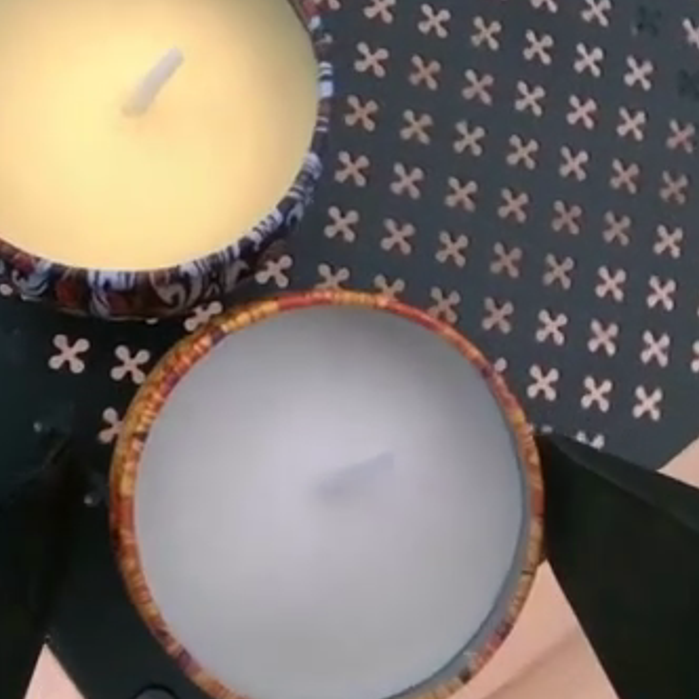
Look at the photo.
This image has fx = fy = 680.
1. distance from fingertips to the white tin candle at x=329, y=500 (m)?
Around 0.012m to the white tin candle at x=329, y=500.
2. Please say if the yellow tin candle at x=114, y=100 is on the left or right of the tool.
Easy: left.
